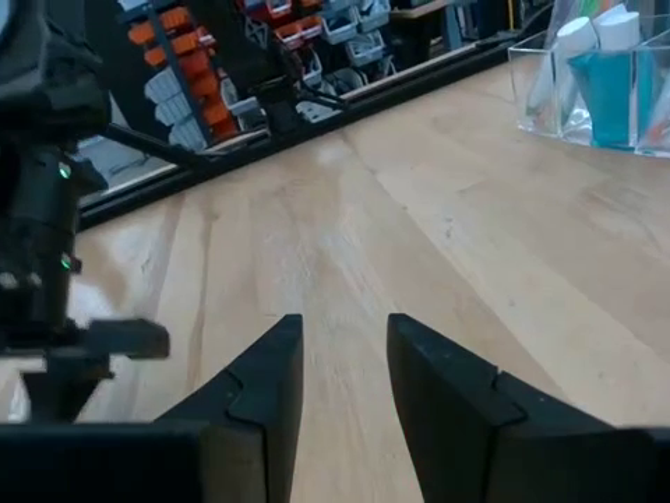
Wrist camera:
Euclidean the spot at (344, 472)–the spot at (362, 37) (mm) = 2226
the spot at (387, 56) z distance from camera (mm) = 2187
the spot at (440, 379) distance from viewpoint (mm) = 76
distance between the spot at (658, 422) and the spot at (173, 126) (mm) = 2840
the spot at (440, 379) to the spot at (331, 341) dist (mm) = 216
farther item, the spot at (344, 472) vs the spot at (362, 37) = spot at (362, 37)
the spot at (658, 422) z distance from camera (mm) = 190
camera depth of the spot at (331, 341) (mm) = 288
